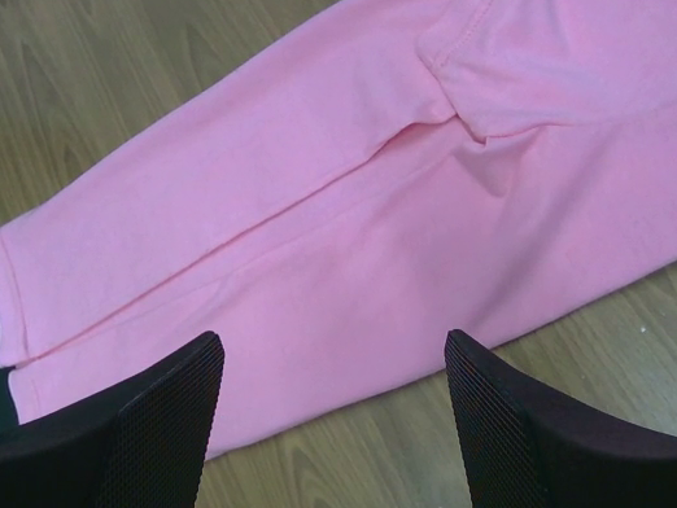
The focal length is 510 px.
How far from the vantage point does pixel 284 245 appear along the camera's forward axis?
0.303 metres

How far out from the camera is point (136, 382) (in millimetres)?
106

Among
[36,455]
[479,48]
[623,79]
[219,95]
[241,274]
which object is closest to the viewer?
[36,455]

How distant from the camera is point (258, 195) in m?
0.315

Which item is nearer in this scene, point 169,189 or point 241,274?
point 241,274

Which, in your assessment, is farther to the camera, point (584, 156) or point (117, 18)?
point (117, 18)

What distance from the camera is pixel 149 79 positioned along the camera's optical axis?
36.7 centimetres

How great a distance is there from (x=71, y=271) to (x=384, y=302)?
233mm

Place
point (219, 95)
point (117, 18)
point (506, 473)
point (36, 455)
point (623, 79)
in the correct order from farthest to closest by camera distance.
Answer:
1. point (117, 18)
2. point (219, 95)
3. point (623, 79)
4. point (506, 473)
5. point (36, 455)

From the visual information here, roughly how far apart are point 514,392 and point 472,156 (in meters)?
0.188

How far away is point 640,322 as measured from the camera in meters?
0.227

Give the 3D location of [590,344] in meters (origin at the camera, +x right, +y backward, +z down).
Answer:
(0.117, -0.233, 0.042)

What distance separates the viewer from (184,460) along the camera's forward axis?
116 millimetres

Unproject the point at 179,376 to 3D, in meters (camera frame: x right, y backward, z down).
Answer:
(-0.036, -0.115, 0.028)

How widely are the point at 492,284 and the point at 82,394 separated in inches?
10.99

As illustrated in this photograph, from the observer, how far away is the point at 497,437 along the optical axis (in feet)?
0.323

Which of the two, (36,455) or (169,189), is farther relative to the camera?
(169,189)

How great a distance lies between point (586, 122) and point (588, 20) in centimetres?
5.2

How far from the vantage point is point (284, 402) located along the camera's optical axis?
28.7 cm

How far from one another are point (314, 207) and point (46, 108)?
0.256 meters

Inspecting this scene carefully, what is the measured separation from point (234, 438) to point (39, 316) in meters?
0.181

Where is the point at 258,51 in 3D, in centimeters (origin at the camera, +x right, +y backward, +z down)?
(-5.1, -33.4, -12.9)

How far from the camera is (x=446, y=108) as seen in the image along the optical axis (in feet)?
0.896
